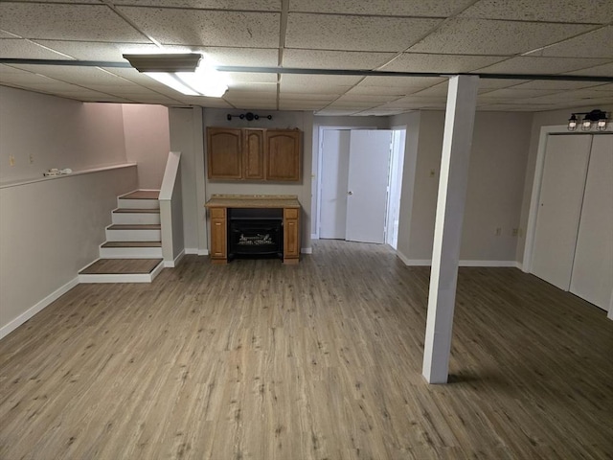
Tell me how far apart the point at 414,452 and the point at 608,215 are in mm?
3820

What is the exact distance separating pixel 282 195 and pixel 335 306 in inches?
97.5

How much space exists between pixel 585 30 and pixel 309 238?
5184 mm

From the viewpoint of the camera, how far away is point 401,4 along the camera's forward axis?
1.38 metres

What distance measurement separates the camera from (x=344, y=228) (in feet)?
25.2

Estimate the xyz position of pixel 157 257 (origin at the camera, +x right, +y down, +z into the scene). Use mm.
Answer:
(-2187, 401, 5695)

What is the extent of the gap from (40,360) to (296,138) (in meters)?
4.22

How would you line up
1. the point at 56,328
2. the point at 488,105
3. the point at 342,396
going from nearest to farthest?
1. the point at 342,396
2. the point at 56,328
3. the point at 488,105

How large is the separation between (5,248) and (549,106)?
19.5 feet

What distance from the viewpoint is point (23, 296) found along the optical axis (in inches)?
152

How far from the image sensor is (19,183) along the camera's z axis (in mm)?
3766

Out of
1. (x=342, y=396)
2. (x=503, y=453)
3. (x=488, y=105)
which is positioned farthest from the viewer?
(x=488, y=105)

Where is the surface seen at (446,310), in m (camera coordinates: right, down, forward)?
(1.06, 0.60, 2.92)

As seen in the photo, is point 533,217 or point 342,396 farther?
point 533,217

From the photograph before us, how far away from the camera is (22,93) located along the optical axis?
4.00 metres

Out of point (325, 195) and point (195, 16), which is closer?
point (195, 16)

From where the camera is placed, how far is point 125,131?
688cm

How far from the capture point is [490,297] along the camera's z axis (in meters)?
4.82

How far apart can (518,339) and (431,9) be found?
11.3 ft

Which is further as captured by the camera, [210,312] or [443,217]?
[210,312]

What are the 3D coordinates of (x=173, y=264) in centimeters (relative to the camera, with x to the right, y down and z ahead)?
(-195, 51, 570)

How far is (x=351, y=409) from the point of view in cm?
274

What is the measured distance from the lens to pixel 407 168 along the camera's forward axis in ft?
20.4
